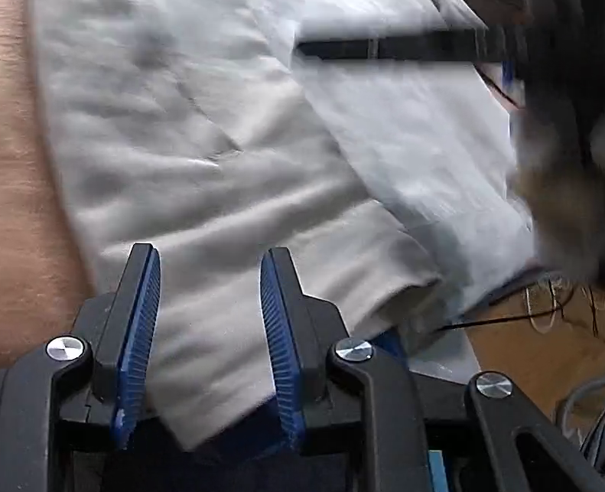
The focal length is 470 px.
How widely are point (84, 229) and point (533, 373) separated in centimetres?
92.5

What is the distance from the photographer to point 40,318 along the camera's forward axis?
0.155 meters

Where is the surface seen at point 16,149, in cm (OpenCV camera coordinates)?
(-12.4, -3.8, 17.4)

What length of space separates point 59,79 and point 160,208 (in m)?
0.076

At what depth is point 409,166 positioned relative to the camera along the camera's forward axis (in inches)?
12.22

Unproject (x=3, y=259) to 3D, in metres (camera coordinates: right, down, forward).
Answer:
(-0.112, 0.010, 0.154)

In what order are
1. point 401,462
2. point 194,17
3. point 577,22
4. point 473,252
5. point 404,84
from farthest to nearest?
point 404,84 > point 473,252 > point 194,17 > point 577,22 > point 401,462

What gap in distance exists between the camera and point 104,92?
188 millimetres

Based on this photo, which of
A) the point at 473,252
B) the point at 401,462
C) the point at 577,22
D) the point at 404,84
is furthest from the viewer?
the point at 404,84

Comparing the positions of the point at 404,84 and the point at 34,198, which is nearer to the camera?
the point at 34,198

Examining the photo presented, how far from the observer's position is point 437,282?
207 mm

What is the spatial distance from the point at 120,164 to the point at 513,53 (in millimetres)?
176

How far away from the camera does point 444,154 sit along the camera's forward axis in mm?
343

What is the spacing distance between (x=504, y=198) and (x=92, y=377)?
1.136ft

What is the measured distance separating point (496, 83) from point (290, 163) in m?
0.382

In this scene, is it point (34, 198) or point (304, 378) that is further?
point (34, 198)

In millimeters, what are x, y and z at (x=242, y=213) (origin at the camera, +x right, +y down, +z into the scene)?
(-26, -14, 201)

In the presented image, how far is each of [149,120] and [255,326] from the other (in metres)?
0.102

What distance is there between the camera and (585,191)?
0.180 metres

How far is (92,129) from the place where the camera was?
17.9 centimetres

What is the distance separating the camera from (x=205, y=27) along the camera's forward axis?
25.3 centimetres

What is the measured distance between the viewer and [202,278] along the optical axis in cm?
18.1
